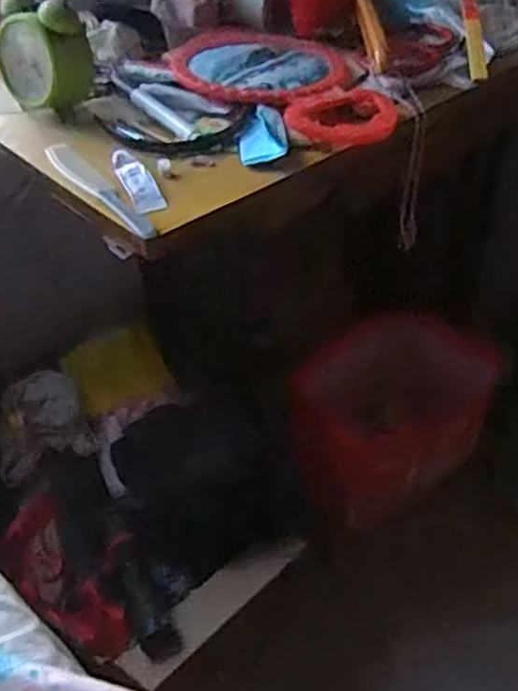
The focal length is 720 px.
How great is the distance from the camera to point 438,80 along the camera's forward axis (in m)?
0.746

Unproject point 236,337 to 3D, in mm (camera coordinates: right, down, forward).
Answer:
(-33, -12, 1079)

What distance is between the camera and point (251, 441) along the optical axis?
1.060 m

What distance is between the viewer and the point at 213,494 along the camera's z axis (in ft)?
3.342

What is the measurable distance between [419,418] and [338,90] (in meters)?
0.565

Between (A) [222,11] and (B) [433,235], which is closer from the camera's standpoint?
(A) [222,11]

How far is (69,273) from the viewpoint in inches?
40.09

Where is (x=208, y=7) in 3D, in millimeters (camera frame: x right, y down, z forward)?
(-57, -377, 823)

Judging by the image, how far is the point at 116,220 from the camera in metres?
0.558

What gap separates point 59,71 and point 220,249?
1.459 ft

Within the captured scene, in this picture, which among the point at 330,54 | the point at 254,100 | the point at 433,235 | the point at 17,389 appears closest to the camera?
the point at 254,100

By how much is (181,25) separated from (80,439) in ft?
1.857

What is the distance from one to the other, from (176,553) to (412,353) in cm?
46.5

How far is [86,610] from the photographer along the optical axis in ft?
2.888

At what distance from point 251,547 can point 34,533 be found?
0.973 feet

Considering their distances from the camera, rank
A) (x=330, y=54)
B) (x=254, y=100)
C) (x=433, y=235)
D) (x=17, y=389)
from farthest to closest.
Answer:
(x=433, y=235) → (x=17, y=389) → (x=330, y=54) → (x=254, y=100)

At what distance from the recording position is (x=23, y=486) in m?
1.022

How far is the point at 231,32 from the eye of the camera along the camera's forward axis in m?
0.840

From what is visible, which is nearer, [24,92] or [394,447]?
[24,92]

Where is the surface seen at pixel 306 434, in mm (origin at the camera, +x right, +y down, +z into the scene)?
(70, 133, 1076)

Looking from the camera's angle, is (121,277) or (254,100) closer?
(254,100)

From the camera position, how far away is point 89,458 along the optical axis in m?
1.040

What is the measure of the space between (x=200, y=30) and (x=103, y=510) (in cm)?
62.4
